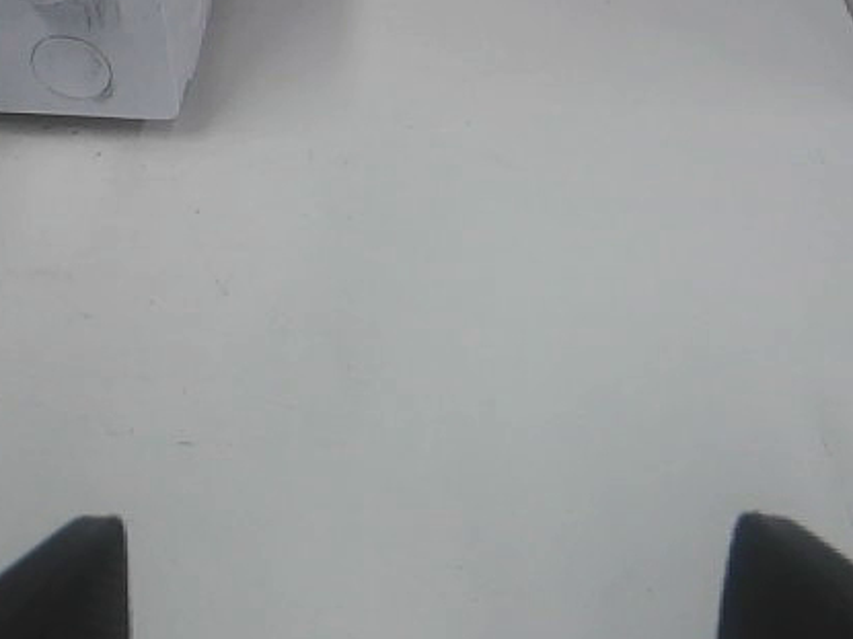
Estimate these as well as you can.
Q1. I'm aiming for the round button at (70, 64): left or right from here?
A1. left

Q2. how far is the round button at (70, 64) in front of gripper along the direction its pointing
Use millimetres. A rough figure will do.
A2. 395 mm

